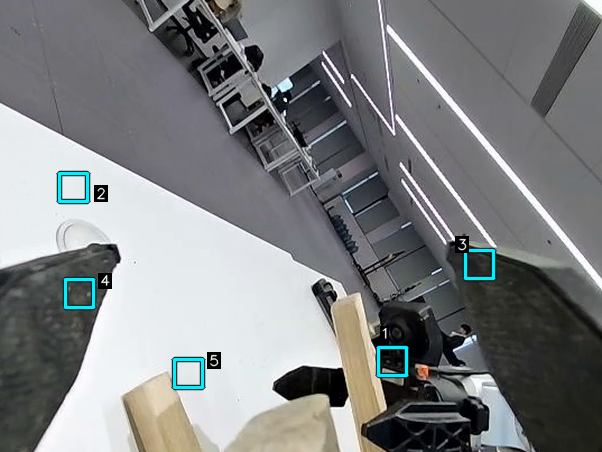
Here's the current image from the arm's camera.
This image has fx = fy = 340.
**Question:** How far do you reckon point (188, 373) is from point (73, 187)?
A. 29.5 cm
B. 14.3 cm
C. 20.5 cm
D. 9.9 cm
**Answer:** C.

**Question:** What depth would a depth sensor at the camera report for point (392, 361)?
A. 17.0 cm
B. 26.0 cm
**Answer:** B.

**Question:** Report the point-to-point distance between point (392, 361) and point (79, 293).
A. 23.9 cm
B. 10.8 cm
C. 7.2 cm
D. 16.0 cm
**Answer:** A.

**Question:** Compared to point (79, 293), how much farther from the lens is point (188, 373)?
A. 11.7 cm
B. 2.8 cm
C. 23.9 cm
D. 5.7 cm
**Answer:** C.

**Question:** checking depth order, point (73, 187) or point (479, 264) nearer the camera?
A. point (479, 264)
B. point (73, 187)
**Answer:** A.

